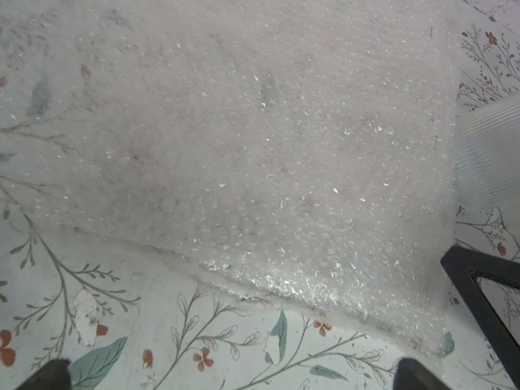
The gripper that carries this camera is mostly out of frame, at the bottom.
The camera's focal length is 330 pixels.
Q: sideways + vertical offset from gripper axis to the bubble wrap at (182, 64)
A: left: 4.5cm / up: 5.3cm
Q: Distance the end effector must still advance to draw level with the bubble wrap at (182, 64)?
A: 19.3cm
